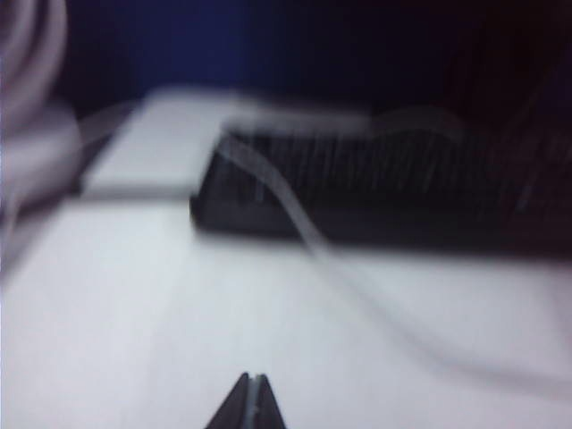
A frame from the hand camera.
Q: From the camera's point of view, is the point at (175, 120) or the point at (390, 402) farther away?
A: The point at (175, 120).
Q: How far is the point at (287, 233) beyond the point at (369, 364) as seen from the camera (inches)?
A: The point at (287, 233) sits 2.4 inches further back.
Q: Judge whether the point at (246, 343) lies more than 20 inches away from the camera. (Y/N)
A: N
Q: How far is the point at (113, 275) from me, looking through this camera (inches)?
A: The depth is 9.9 inches.
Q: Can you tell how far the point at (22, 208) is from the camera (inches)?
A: It's roughly 12.4 inches from the lens.
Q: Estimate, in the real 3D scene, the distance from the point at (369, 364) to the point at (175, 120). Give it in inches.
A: 13.6 inches
